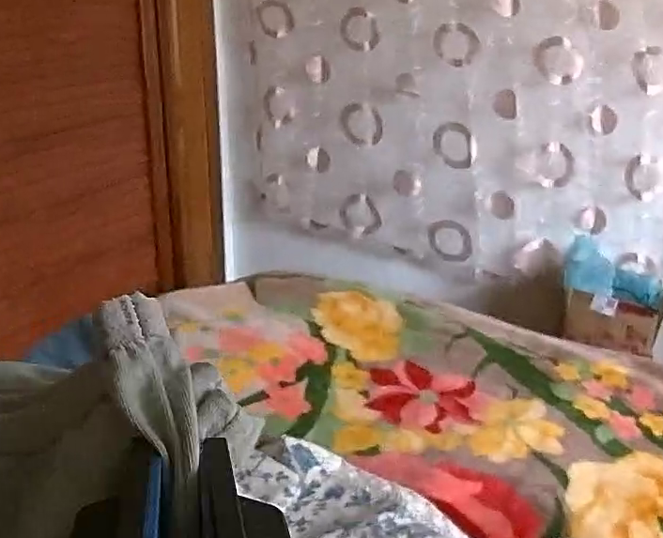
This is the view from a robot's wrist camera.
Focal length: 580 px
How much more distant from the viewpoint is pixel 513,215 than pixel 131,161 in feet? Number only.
2.0
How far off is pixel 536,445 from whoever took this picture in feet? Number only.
2.9
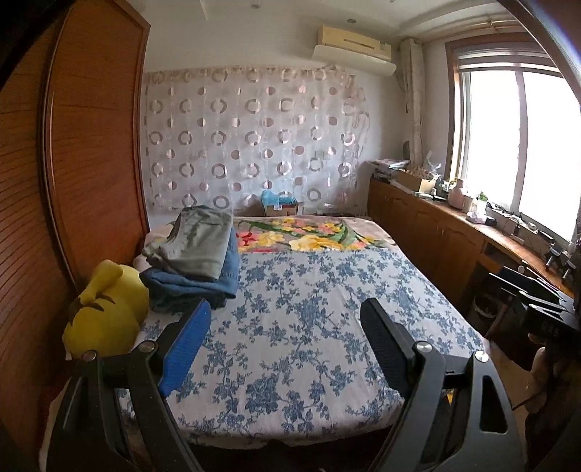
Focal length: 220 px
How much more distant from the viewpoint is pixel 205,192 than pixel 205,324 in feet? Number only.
6.2
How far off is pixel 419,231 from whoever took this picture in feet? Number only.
5.1
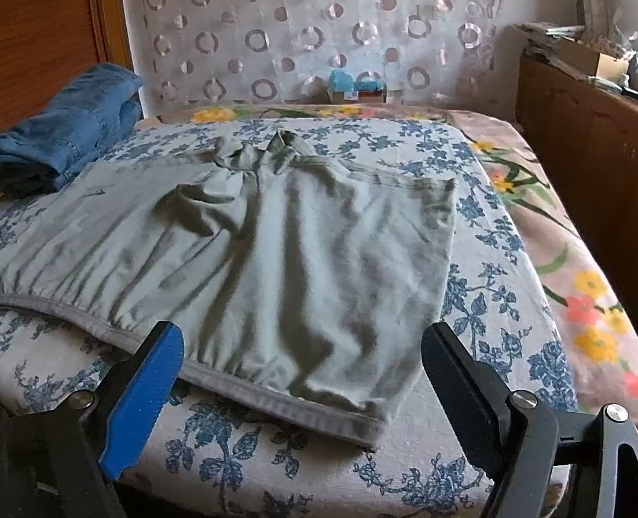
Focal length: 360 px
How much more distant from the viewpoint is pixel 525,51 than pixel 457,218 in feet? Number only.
4.3
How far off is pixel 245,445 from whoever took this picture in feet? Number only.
0.5
